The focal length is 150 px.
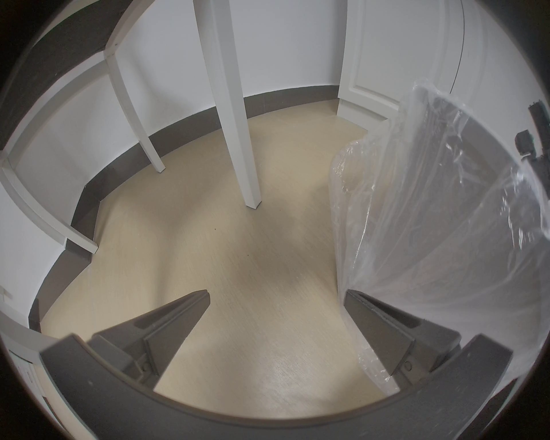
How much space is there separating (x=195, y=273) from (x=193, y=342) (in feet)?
0.37

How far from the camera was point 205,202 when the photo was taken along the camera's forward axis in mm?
314

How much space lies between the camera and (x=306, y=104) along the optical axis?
0.66 metres

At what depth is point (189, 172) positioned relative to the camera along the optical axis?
38.0 centimetres

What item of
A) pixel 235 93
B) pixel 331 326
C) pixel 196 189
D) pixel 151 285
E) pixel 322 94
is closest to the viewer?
pixel 235 93

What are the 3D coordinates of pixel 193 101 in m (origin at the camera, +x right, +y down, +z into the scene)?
(-0.285, -0.417, 0.389)

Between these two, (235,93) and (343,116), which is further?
(343,116)

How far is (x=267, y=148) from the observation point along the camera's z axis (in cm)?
41.8

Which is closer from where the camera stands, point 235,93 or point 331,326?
point 235,93

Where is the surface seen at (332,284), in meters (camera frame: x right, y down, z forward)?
(0.091, 0.102, 0.214)

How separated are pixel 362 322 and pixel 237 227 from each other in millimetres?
248

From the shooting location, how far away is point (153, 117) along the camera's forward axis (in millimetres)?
341

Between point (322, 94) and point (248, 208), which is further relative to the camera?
point (322, 94)

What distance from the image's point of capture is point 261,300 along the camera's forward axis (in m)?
0.21

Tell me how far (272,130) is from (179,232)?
0.45 m

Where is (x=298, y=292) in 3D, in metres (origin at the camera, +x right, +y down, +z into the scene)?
(0.036, 0.110, 0.211)

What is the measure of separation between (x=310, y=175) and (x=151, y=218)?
1.326ft

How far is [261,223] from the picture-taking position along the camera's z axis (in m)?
0.28

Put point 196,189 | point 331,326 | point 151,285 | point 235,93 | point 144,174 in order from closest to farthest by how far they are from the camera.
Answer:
point 235,93, point 331,326, point 151,285, point 196,189, point 144,174

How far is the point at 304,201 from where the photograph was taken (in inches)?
11.98

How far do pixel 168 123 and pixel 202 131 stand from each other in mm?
133

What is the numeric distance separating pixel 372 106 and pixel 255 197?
22.34 inches

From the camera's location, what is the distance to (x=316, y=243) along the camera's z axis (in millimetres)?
253
